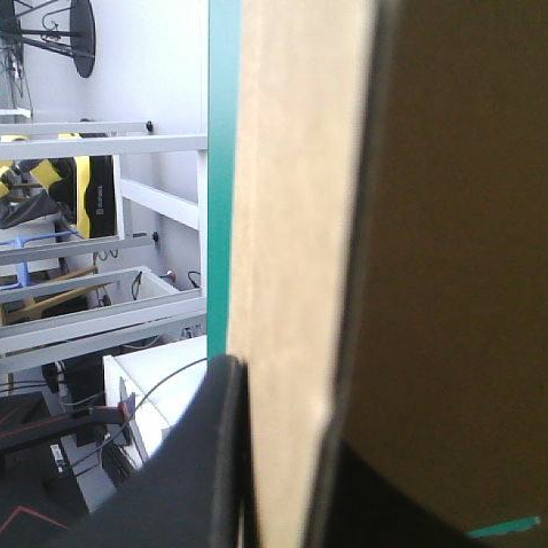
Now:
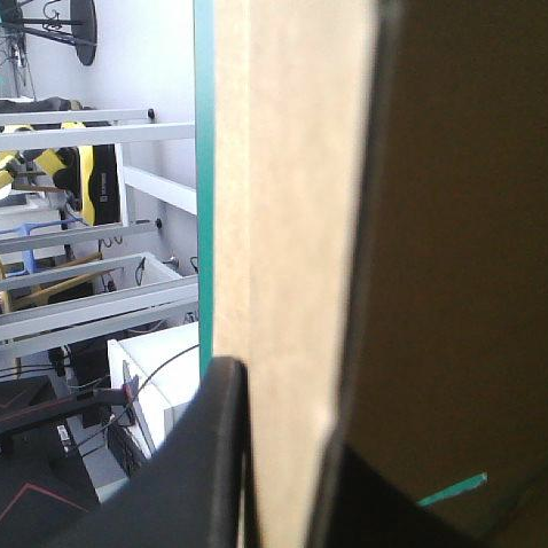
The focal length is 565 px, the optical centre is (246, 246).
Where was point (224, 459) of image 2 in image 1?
on the gripper
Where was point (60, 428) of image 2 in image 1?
[53, 447]
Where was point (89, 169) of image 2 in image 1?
[86, 181]
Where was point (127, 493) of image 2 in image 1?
on the gripper
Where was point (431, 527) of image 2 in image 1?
on the gripper
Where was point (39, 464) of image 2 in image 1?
[32, 486]
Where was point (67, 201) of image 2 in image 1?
[62, 213]
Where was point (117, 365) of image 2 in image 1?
[113, 381]
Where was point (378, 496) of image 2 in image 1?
on the gripper
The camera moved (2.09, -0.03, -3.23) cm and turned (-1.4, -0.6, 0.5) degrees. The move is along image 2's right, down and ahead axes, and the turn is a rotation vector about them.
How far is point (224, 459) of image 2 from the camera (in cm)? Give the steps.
Match in image 1: it moves with the camera, so can't triangulate
Estimated depth ≈ 7.8 cm
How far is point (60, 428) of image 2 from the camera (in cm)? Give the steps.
Match in image 1: (53, 447)
Lens distortion: small
Corrected for the turn = (53, 447) rotated by (1.4, 0.6, -0.5) degrees = (63, 433)
Disparity in y = 433 − 428 = 5 px, too small to triangulate
Estimated depth ≈ 138.5 cm
